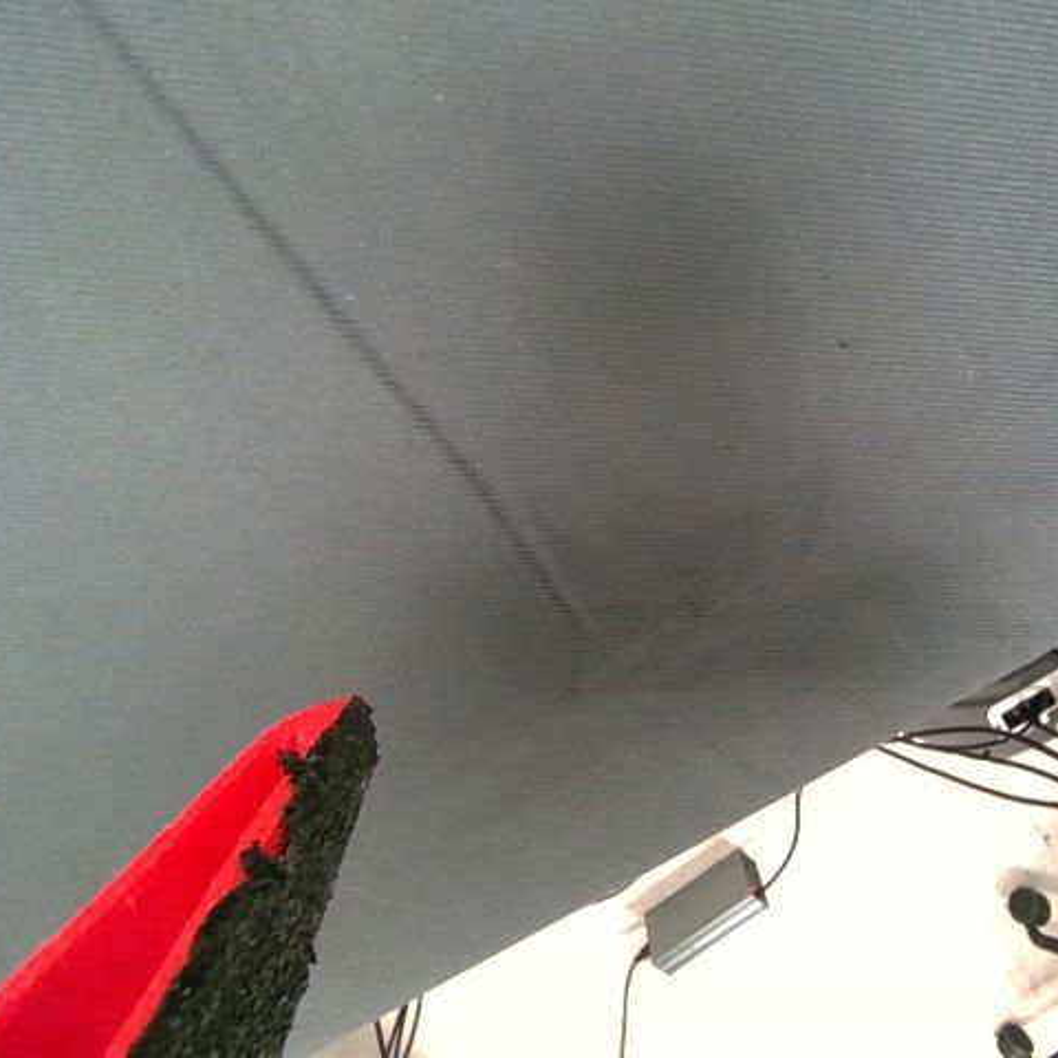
Jaw opening for the small grey box?
Options: 0.2 feet | 0.3 feet | 0.1 feet
0.3 feet
Estimate depth: the small grey box.
Options: 4.5 feet | 7.6 feet | 12.8 feet | 2.6 feet
4.5 feet
Compute the real length of the small grey box.
Options: 0.4 feet | 0.7 feet | 0.2 feet
0.7 feet
